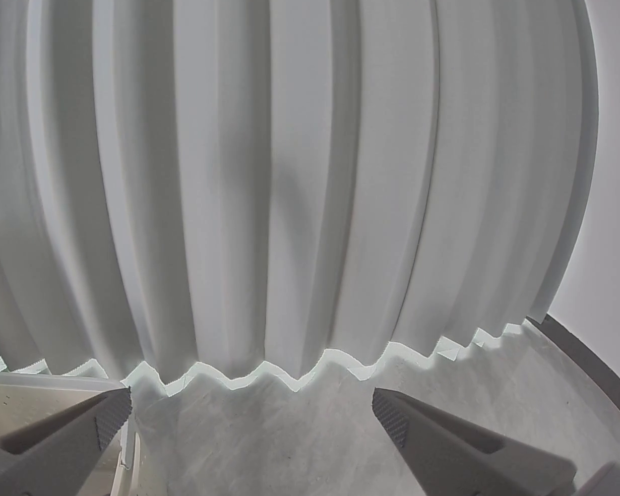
The additional distance from the camera to the spot at <390, 301>, beyond the spot at <151, 279>, is 20.9 centimetres.
As the crow flies, the spot at <220, 361> to the spot at <37, 379> is 49.7 centimetres.
The spot at <267, 201> has a depth from the camera of 61.2 centimetres.
The spot at <215, 194> appears at a camera distance of 51.6 centimetres.
The vector from the spot at <151, 279> to the spot at <127, 221> has a length of 15.0 centimetres.
